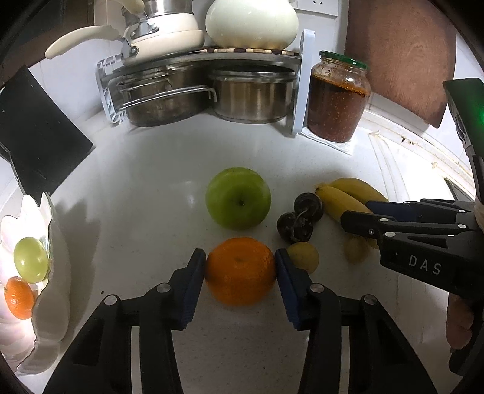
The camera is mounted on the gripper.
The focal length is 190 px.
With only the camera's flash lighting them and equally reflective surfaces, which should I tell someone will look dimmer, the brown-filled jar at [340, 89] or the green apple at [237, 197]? The brown-filled jar.
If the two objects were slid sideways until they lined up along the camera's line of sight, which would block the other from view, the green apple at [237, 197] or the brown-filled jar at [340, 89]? The green apple.
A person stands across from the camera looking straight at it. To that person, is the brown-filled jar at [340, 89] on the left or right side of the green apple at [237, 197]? Left.
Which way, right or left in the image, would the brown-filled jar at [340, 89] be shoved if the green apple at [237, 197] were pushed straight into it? Right.
